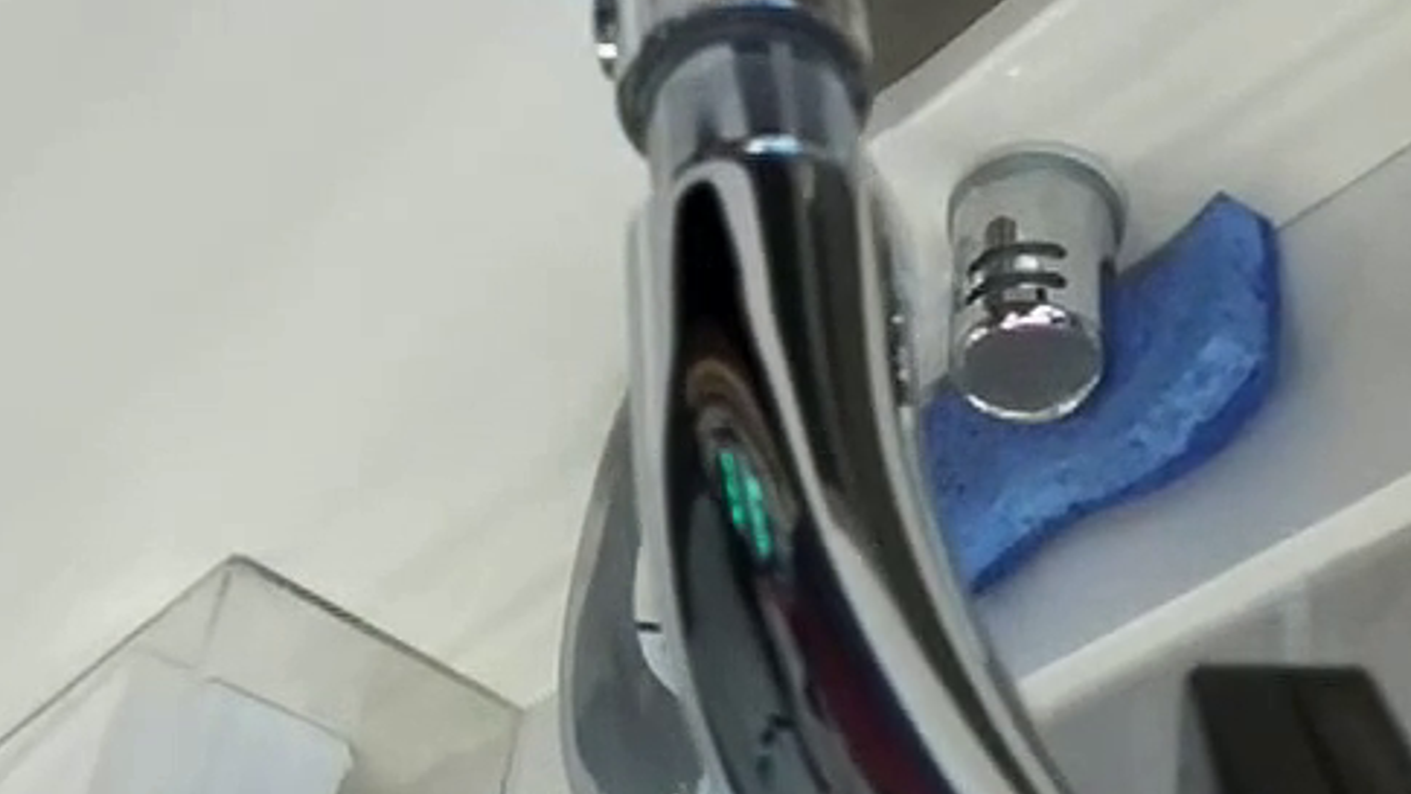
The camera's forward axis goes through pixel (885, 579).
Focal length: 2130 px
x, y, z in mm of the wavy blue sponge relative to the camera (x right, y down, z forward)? 64, -51, 521
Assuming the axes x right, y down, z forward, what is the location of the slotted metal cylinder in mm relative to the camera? 35, -72, 519
